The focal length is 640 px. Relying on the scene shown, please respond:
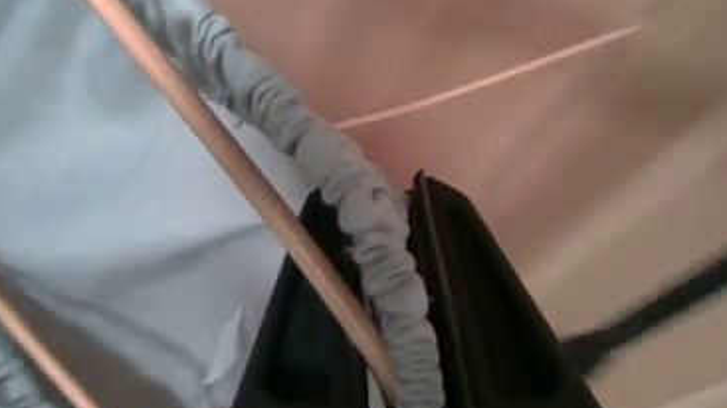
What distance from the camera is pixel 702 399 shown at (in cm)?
100.7

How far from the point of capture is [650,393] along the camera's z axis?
1035mm

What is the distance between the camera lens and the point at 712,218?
0.83m

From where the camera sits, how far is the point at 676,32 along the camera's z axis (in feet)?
2.05

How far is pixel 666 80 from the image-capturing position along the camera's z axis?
0.67m

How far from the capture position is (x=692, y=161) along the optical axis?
0.76 meters

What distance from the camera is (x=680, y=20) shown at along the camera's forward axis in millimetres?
614
